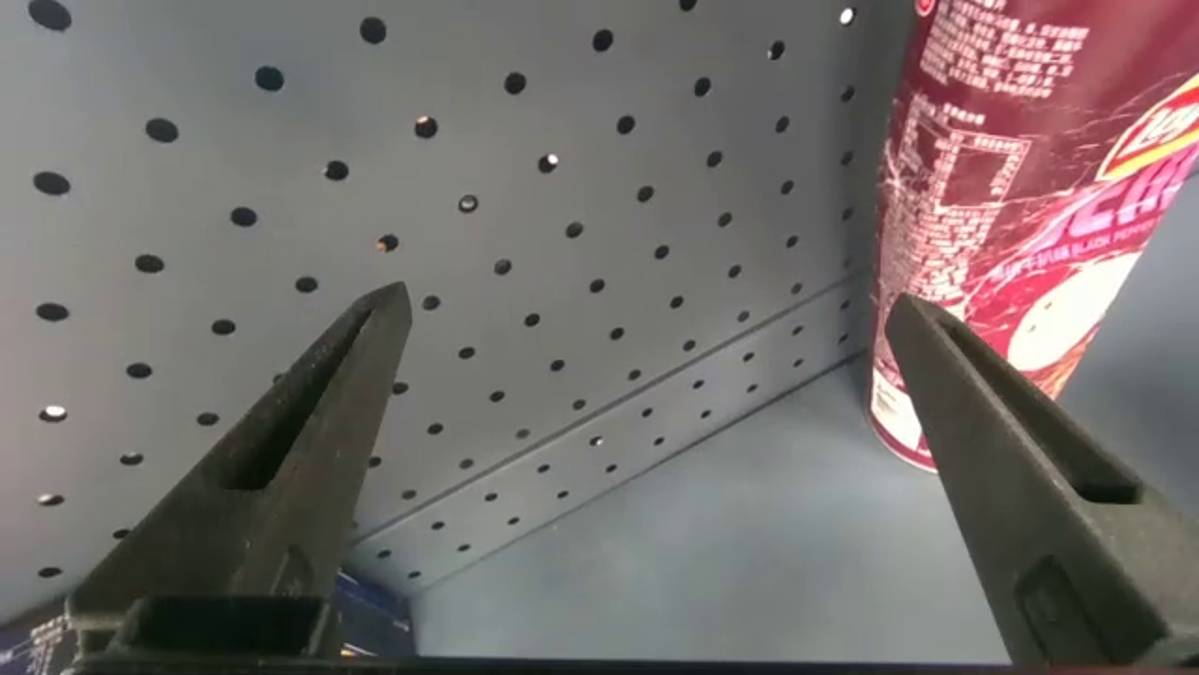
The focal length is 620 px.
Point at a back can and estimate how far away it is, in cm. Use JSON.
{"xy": [1031, 207], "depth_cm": 15.4}
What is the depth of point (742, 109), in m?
0.19
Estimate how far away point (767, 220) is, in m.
0.22
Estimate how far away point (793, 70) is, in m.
0.18
